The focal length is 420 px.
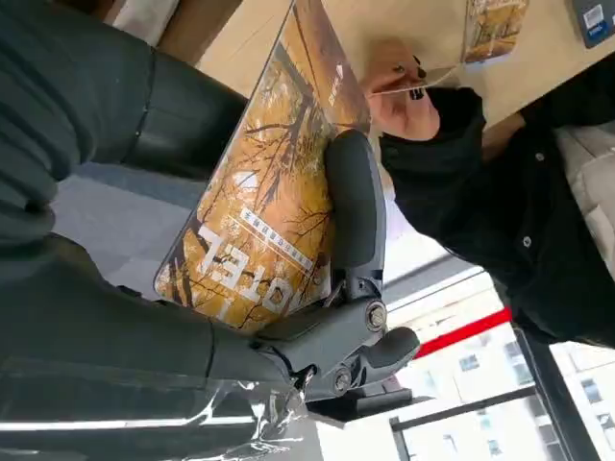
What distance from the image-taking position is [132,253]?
2.198 m

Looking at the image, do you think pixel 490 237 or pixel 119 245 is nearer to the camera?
pixel 490 237

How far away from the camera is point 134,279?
2.465 meters

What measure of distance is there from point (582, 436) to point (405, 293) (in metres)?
1.666

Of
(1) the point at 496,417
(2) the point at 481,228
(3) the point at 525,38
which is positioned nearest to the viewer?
(3) the point at 525,38

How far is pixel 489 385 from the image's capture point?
332.2 centimetres

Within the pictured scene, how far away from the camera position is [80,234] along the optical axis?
6.400 feet

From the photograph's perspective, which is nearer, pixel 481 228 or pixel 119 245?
pixel 481 228

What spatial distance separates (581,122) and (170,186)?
1537 millimetres

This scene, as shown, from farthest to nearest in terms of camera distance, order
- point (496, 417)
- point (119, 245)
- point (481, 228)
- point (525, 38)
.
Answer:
point (496, 417)
point (119, 245)
point (481, 228)
point (525, 38)

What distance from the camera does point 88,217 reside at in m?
1.851

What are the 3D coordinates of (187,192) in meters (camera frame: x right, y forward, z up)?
(-0.508, 1.836, 0.163)

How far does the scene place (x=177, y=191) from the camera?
1.822 m

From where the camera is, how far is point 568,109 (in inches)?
23.15

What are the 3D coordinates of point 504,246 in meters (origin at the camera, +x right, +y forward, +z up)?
(0.284, 0.573, -0.023)

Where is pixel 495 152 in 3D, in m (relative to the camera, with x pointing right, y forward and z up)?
(0.299, 0.638, 0.125)

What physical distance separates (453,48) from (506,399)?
136.83 inches

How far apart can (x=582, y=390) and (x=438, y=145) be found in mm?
3313

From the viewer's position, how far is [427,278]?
3558 millimetres

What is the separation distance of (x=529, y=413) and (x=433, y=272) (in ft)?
4.318

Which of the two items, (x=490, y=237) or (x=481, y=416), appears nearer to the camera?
(x=490, y=237)

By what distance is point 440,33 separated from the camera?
39.2 centimetres

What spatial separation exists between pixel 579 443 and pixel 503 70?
3.242m
